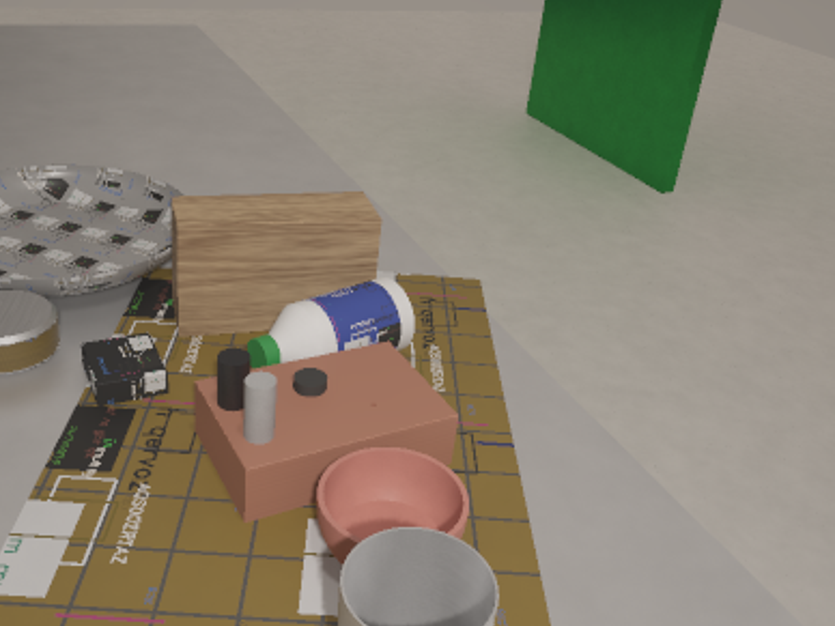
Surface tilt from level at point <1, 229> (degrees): 0
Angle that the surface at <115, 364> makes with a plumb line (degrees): 90
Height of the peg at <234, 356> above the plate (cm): 3.8
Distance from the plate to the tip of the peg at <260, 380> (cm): 4.4
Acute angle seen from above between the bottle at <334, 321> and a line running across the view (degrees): 41
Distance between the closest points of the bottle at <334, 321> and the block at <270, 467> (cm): 0.6
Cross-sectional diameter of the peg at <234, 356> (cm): 2.3
